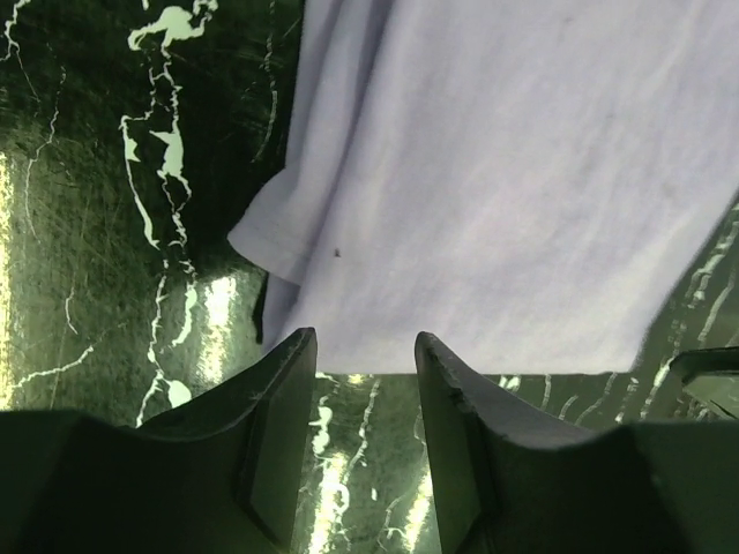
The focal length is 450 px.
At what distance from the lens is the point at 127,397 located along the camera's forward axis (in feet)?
0.573

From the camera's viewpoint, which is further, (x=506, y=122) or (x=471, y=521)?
(x=506, y=122)

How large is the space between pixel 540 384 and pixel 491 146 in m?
0.186

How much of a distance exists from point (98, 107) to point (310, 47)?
0.070 m

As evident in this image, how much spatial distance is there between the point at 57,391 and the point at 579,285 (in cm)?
22.9

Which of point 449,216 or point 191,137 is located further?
point 449,216

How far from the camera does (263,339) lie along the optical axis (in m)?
0.191

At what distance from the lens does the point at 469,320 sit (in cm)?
20.4

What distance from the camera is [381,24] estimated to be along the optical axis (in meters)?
0.144

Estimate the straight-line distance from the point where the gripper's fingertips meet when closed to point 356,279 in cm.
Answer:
2.8

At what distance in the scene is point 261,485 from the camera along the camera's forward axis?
75 millimetres

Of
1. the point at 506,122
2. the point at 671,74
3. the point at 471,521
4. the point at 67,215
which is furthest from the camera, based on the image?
the point at 671,74

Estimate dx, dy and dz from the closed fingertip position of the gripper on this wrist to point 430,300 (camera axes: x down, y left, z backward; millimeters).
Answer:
(-11, -27, -40)

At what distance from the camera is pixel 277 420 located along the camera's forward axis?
8.7 centimetres

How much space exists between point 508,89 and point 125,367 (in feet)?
0.581

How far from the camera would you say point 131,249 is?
0.511 ft

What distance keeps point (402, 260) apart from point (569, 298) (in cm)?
10.0

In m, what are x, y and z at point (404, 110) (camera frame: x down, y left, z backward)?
(-0.058, -0.011, -0.151)

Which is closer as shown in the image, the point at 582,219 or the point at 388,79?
the point at 388,79

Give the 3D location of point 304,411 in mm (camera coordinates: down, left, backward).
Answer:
(36, 18, -123)

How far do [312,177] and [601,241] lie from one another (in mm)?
146

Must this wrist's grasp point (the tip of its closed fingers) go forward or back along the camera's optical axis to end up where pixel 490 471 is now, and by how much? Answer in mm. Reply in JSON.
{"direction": "back", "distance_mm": 91}

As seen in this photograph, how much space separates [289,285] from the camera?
179mm

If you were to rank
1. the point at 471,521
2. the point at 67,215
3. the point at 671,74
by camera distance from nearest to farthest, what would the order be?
1. the point at 471,521
2. the point at 67,215
3. the point at 671,74

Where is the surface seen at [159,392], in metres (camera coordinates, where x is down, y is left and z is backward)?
(0.045, 0.085, -0.180)

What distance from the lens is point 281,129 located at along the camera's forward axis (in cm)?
16.3

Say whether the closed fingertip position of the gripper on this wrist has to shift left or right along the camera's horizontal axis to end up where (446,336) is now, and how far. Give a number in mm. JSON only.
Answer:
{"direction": "right", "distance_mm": 36}
